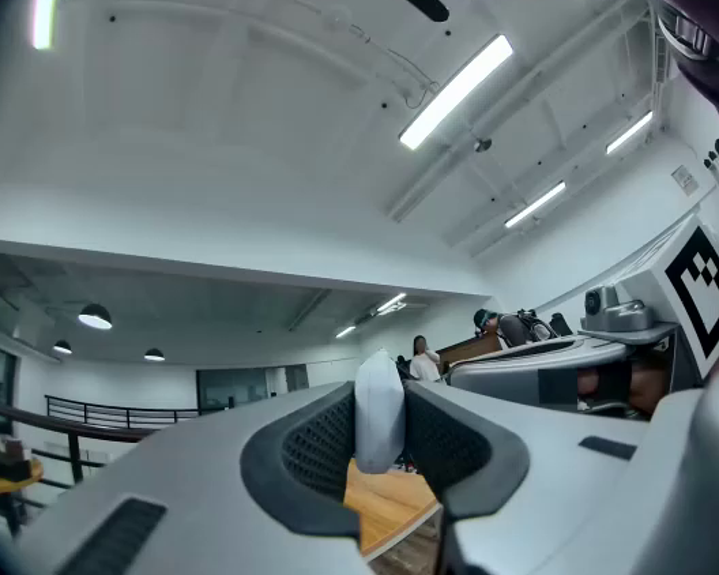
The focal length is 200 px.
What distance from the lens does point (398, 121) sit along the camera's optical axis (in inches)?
94.79

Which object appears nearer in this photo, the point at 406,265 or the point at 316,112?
the point at 316,112

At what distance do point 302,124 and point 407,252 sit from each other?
101.05 inches

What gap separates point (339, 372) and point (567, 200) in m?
9.139

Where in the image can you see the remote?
(379, 405)

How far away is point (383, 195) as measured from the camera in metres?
3.613

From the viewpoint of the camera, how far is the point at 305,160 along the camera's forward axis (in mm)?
2749

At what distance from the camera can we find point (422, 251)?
152.98 inches

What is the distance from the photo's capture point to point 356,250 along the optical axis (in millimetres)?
2801

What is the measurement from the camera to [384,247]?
10.529 feet

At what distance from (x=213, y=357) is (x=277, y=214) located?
5734 millimetres

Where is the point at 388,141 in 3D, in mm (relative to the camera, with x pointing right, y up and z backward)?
(398, 2208, -2670)

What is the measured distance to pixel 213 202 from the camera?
1891 mm

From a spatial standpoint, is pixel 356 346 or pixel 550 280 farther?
pixel 356 346

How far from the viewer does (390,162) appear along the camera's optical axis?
302.1cm

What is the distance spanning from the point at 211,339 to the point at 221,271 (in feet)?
18.165

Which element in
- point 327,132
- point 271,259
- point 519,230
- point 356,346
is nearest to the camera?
point 271,259

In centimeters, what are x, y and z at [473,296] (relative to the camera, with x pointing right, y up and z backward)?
(273.9, -22.6, -451.5)
